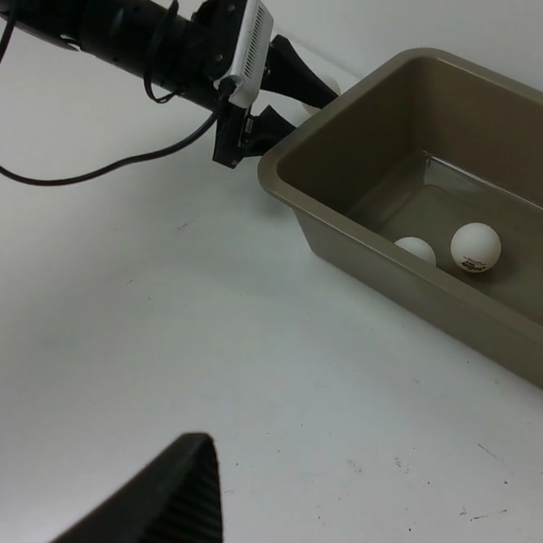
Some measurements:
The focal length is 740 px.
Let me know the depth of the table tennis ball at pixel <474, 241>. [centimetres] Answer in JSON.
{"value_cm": 58.5}
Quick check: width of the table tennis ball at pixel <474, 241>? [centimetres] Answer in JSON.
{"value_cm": 4.0}
